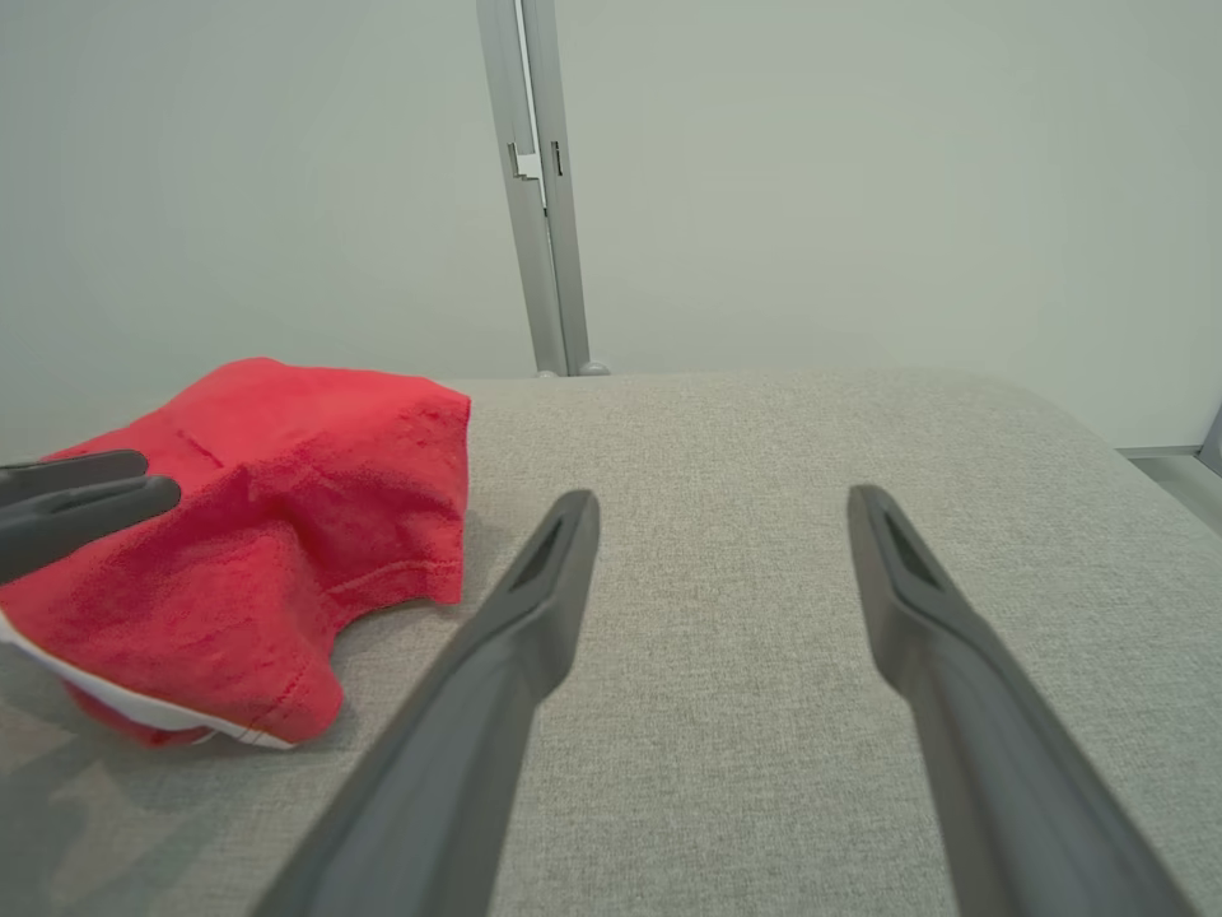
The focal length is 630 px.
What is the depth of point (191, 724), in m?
0.187
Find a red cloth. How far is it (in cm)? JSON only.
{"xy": [199, 606], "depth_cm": 18.6}
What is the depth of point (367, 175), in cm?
64.7
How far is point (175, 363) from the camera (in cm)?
73.5
